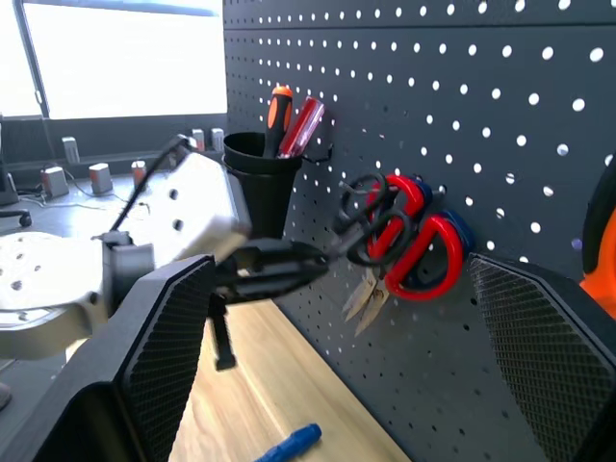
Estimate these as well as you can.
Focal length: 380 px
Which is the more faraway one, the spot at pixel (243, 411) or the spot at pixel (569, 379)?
The spot at pixel (243, 411)
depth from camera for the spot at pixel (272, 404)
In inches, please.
16.7 inches
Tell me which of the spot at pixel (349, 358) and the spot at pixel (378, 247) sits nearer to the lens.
The spot at pixel (378, 247)
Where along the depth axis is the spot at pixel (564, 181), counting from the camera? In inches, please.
7.9 inches
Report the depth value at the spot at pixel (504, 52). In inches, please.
8.3 inches
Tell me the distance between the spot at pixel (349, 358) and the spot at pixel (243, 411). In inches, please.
5.2 inches
